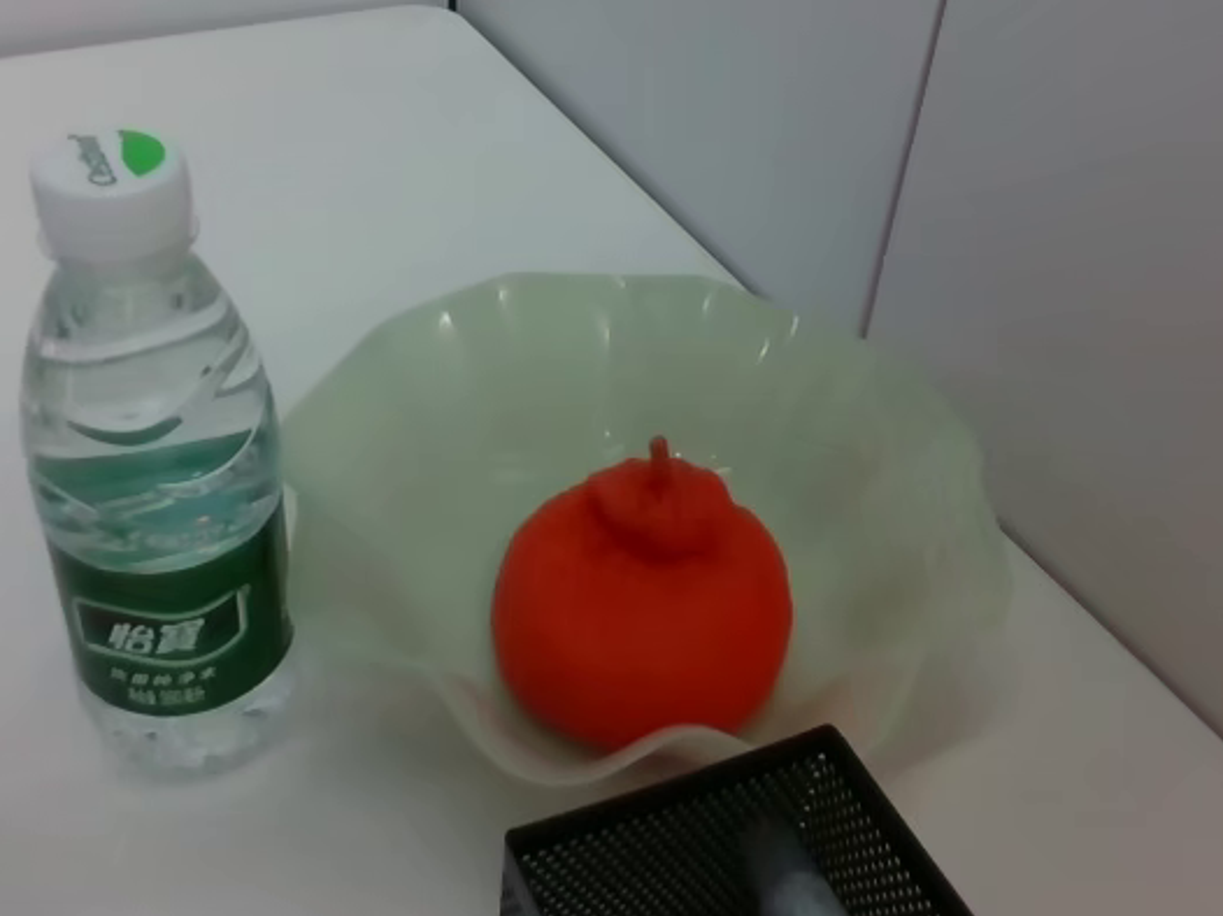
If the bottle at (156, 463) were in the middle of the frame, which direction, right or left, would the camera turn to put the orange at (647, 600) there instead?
right
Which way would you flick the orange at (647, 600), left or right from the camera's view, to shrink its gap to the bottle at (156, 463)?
left
